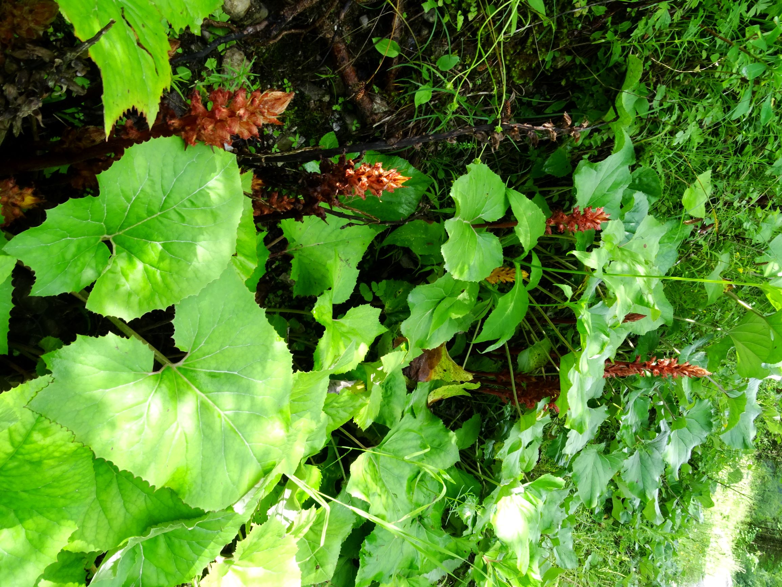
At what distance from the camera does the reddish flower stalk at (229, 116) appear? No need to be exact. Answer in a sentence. The distance from the camera to the reddish flower stalk at (229, 116) is 41 centimeters.
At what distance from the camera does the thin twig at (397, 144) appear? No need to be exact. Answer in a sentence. The distance from the camera to the thin twig at (397, 144) is 58 centimeters.
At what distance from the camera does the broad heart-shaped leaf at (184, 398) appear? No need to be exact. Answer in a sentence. The distance from the camera to the broad heart-shaped leaf at (184, 398) is 46 centimeters.
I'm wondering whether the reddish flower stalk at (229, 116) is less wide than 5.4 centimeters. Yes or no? yes
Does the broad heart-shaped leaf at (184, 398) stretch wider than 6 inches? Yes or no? yes
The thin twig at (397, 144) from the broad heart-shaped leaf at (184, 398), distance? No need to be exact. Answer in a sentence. The 3D distance between the thin twig at (397, 144) and the broad heart-shaped leaf at (184, 398) comes to 30 centimeters.
